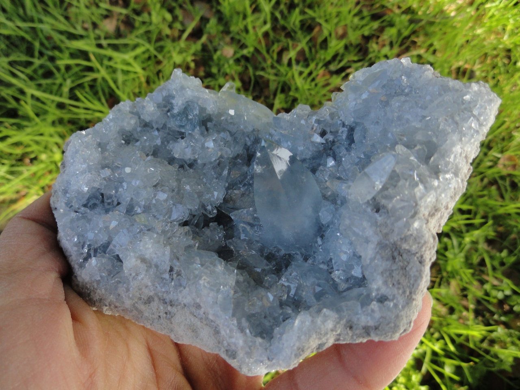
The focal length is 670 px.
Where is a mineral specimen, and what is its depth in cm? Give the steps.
Position in the image: (269, 211)
Edges: (64, 248), (469, 170)
Apparent size = sqrt((469 - 64)^2 + (248 - 170)^2) = 412 px
Real size ≈ 12.4 cm
Depth = focal length * real size / apparent size = 670 * 12.4 / 412 = 20.2 cm
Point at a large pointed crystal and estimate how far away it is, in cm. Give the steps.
Position in the image: (285, 199)
Edges: (271, 143), (297, 249)
Apparent size = sqrt((297 - 271)^2 + (249 - 143)^2) = 109 px
Real size ≈ 3.3 cm
Depth = focal length * real size / apparent size = 670 * 3.3 / 109 = 20.3 cm
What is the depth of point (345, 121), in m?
0.210
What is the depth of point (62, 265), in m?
0.213
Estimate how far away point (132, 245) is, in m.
0.195
